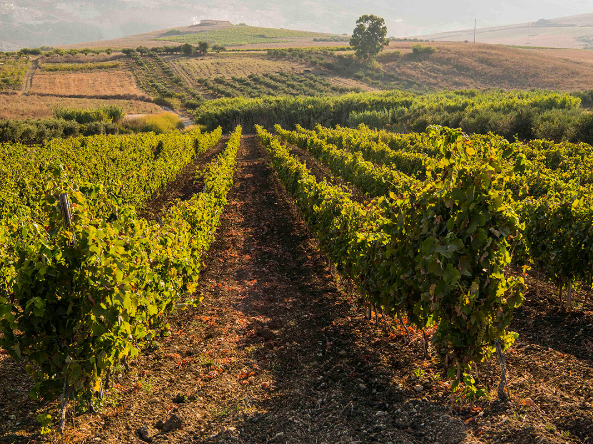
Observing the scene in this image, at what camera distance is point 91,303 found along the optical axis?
4315 mm

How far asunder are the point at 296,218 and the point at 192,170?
1248 cm

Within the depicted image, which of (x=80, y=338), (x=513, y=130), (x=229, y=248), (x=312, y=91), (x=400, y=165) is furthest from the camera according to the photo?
(x=312, y=91)

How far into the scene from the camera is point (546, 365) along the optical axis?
18.2 ft

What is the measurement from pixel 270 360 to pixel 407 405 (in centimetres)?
201

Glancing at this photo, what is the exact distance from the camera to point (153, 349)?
643 cm

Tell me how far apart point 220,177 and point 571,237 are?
1055cm

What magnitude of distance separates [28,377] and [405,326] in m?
5.15

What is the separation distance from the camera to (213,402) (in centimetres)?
510

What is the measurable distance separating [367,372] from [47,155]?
19343 millimetres

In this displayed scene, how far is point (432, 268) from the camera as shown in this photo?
15.0 feet

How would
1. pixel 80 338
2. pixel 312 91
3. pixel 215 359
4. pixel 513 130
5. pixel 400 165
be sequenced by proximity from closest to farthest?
1. pixel 80 338
2. pixel 215 359
3. pixel 400 165
4. pixel 513 130
5. pixel 312 91

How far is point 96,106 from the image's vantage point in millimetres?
56054

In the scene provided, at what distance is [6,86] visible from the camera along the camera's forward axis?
62.9 m

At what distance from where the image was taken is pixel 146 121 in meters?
49.4

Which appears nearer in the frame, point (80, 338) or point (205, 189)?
point (80, 338)

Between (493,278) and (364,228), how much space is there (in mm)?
3079

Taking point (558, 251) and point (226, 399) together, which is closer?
point (226, 399)

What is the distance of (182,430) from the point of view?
14.9 feet

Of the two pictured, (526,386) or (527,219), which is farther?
(527,219)

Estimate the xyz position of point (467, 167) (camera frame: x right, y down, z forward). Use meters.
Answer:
(1.73, -0.56, 4.62)

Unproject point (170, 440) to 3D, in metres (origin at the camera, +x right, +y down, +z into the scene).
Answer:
(-1.22, 2.13, 4.37)

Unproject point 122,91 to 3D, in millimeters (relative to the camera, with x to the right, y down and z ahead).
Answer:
(-26841, -20094, 69366)
